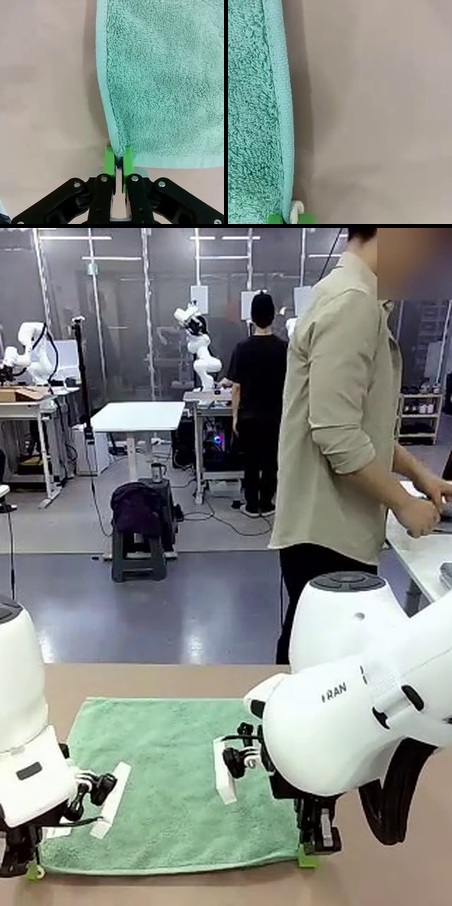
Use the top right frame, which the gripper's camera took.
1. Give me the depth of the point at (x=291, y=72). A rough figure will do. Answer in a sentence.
In this image, the depth of the point at (x=291, y=72) is roughly 13 centimetres.
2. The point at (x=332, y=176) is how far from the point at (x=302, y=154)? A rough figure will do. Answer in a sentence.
The distance from the point at (x=302, y=154) to the point at (x=332, y=176) is 2 centimetres.
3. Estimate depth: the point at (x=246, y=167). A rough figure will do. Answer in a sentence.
The range from the camera to the point at (x=246, y=167) is 14 centimetres.
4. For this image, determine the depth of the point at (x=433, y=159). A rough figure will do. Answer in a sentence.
In camera coordinates, the point at (x=433, y=159) has a depth of 14 centimetres.
